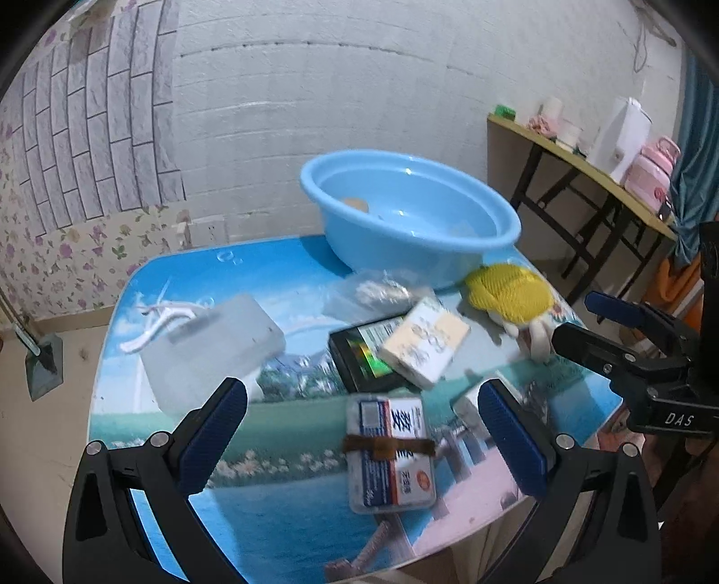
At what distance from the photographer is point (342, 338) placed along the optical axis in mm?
211

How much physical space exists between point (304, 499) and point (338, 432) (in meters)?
0.055

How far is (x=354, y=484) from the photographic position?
13.3 centimetres

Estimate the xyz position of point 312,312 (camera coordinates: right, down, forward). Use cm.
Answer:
(-4.6, 1.1, 25.9)

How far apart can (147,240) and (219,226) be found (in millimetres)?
247

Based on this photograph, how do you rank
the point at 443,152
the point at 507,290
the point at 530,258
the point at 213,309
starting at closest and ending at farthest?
1. the point at 213,309
2. the point at 507,290
3. the point at 443,152
4. the point at 530,258

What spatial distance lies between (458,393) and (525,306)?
0.360ft

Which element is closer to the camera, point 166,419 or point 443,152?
point 166,419

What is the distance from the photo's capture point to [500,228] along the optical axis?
11.19 inches

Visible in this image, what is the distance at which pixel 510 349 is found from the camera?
0.257 metres

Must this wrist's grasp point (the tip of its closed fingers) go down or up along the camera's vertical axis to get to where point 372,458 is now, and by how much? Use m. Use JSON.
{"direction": "down", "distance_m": 0.057}

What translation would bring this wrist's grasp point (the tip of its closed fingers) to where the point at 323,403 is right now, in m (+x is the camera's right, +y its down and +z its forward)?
(-0.028, 0.043, 0.065)

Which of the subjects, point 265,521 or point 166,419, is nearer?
point 265,521

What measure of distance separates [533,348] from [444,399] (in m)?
0.113

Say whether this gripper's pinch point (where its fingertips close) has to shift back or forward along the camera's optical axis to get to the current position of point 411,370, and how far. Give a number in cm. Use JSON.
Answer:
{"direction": "forward", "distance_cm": 5.1}

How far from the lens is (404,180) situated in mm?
385

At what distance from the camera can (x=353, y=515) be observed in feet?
0.454

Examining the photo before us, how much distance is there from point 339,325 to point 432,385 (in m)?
0.108

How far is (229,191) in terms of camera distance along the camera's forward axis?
0.641m

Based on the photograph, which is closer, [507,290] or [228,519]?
[228,519]

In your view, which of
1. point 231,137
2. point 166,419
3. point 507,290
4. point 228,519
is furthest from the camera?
point 231,137

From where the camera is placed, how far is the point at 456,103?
0.621 meters

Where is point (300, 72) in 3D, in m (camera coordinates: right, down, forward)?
(-0.142, -0.537, 0.471)

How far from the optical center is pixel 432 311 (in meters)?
0.211

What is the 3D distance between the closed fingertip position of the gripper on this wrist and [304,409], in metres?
0.086

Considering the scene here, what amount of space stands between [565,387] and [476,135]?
0.807m

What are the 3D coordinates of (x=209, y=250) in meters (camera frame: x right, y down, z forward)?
(-0.193, -0.064, 0.309)
